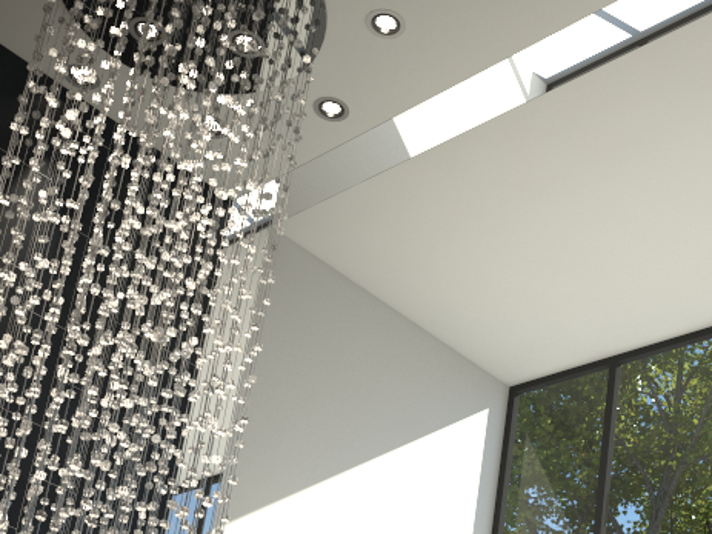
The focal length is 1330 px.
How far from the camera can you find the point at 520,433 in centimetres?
929

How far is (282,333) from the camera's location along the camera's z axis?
26.6 feet

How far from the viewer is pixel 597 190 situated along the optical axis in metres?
7.53

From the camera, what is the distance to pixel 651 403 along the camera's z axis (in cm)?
856

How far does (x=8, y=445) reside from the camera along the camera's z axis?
5.20m

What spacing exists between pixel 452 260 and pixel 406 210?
547 mm

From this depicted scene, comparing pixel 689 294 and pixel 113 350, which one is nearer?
pixel 113 350

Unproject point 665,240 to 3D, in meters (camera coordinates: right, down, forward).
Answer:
(1.77, -0.13, 7.82)

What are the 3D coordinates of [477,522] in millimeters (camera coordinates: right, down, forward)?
(828, 1706, 8894)

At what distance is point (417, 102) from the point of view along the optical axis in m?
7.18

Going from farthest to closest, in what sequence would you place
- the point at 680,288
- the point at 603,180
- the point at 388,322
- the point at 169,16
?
the point at 388,322 → the point at 680,288 → the point at 603,180 → the point at 169,16

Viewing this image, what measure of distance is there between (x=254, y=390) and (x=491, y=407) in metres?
2.19

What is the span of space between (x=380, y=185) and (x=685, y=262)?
1839 millimetres

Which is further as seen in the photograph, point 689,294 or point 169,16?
point 689,294

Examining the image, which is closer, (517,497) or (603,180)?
(603,180)

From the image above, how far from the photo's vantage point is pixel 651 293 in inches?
326

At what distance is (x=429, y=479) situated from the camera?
28.5 ft

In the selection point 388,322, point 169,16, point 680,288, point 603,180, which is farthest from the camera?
point 388,322

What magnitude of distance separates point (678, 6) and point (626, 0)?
9.2 inches

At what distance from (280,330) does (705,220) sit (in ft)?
8.27

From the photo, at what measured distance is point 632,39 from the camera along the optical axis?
6569 mm

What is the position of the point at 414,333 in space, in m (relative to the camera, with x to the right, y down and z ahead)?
(0.39, 0.44, 8.99)

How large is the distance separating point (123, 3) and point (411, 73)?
4.81ft
